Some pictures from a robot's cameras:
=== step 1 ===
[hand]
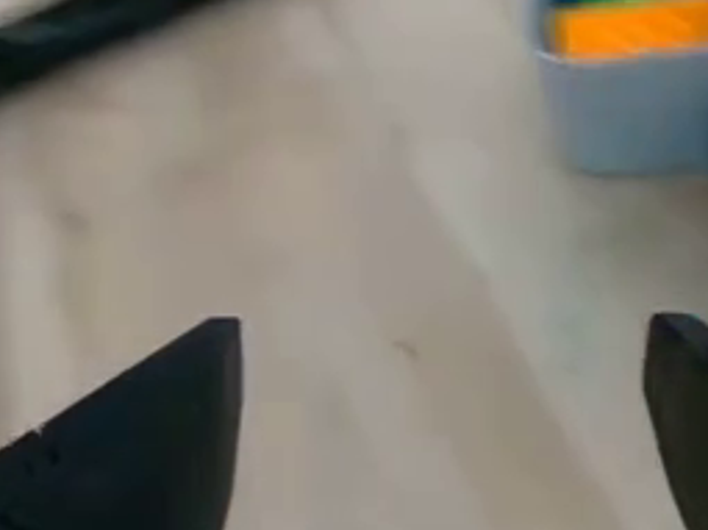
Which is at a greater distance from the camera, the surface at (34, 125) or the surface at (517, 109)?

surface at (34, 125)

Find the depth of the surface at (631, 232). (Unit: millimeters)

416

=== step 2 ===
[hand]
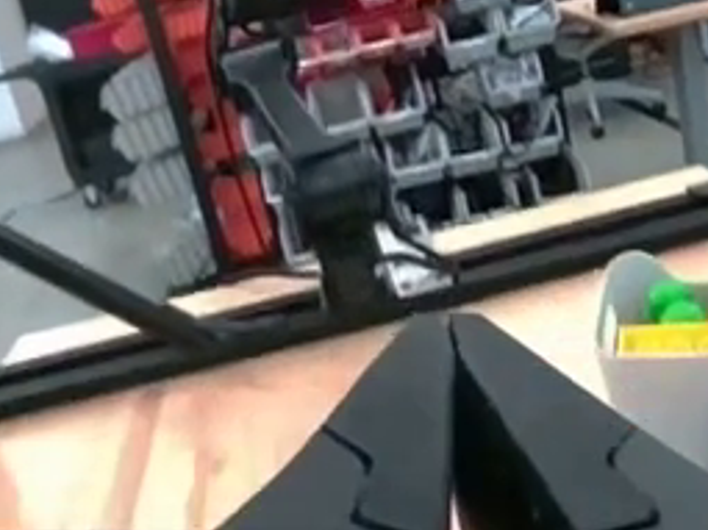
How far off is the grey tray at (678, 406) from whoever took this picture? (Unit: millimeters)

493

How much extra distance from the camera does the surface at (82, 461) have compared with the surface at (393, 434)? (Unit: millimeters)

605

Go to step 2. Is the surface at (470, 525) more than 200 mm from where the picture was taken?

No.

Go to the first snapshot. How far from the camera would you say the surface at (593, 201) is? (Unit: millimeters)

432

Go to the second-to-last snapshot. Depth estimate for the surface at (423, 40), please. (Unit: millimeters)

537

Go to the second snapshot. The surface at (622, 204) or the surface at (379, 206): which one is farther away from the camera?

surface at (622, 204)

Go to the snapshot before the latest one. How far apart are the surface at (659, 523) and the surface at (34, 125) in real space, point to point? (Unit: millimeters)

451

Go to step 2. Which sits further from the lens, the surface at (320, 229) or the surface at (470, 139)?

surface at (470, 139)

